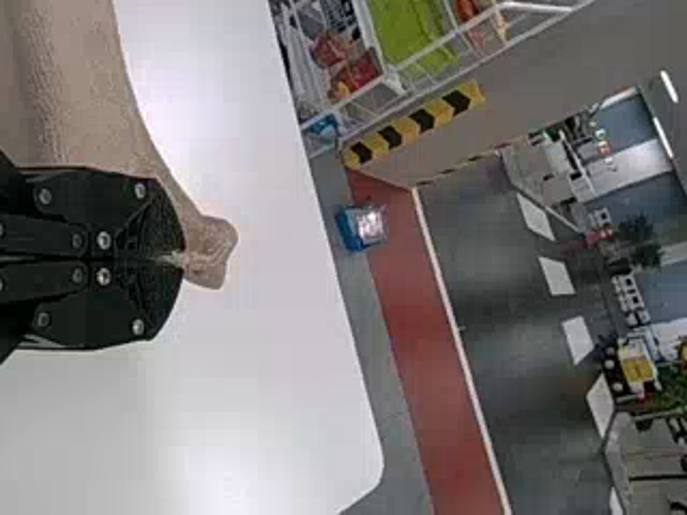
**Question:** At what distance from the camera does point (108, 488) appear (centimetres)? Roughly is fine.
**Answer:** 34 centimetres.

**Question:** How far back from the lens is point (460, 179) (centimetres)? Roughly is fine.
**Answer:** 447 centimetres.

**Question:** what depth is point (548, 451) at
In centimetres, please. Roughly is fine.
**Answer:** 383 centimetres.

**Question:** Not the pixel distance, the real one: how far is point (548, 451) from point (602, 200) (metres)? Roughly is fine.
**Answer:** 9.46 metres.

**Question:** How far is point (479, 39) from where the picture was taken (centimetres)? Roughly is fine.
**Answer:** 161 centimetres.

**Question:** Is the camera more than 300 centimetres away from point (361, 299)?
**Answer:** Nope.

